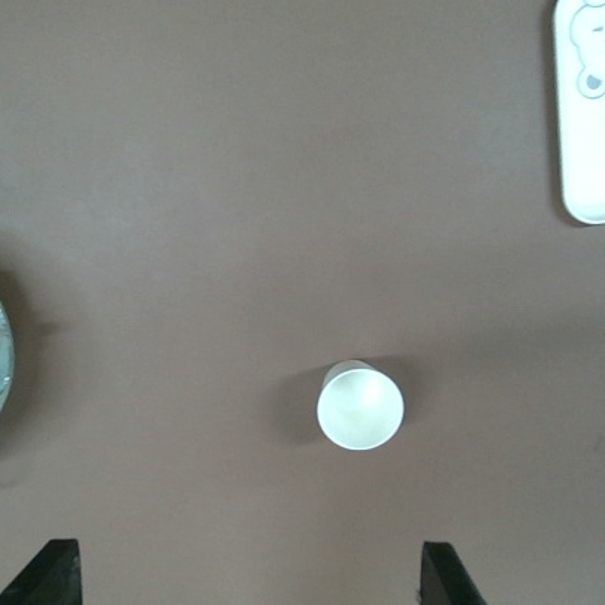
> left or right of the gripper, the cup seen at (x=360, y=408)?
right
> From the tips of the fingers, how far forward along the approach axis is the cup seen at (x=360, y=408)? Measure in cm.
approx. 36.2 centimeters
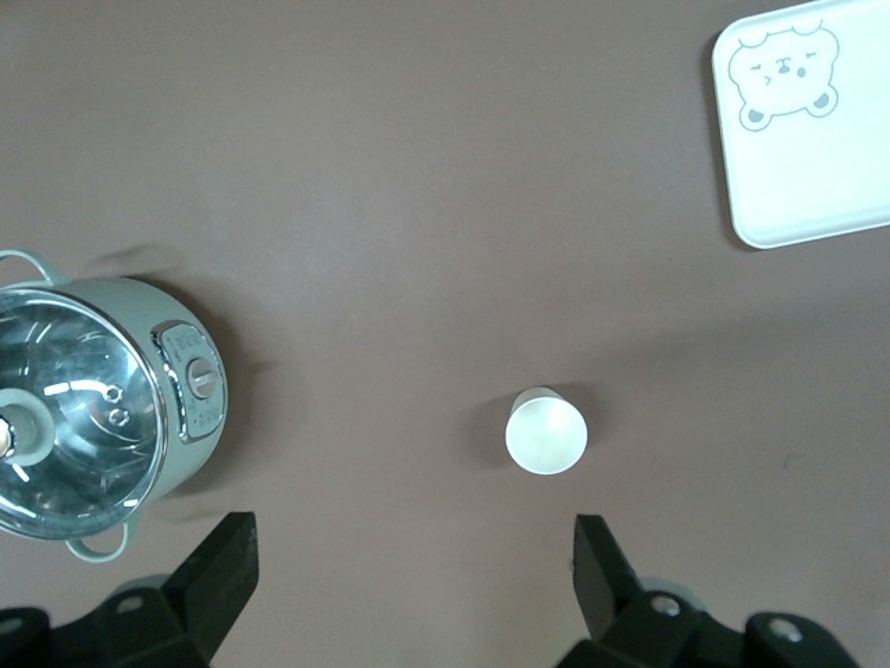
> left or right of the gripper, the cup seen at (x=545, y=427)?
right
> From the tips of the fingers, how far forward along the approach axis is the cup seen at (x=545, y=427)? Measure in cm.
approx. 34.7 centimeters
